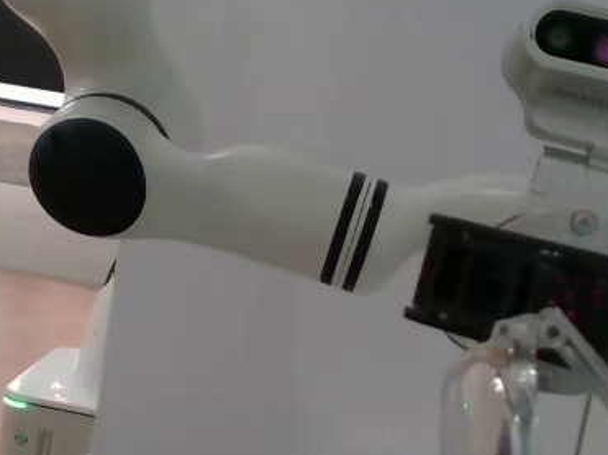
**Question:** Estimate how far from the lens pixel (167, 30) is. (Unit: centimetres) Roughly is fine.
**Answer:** That's 86 centimetres.

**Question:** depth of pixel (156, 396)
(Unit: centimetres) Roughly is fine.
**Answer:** Its depth is about 91 centimetres.

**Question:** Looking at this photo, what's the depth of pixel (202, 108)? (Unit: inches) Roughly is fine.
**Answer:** 34 inches.

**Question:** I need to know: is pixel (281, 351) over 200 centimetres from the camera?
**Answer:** no

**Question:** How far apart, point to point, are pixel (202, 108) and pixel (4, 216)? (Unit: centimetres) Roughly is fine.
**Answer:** Around 393 centimetres.

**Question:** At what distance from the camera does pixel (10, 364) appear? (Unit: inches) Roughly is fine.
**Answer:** 120 inches from the camera.

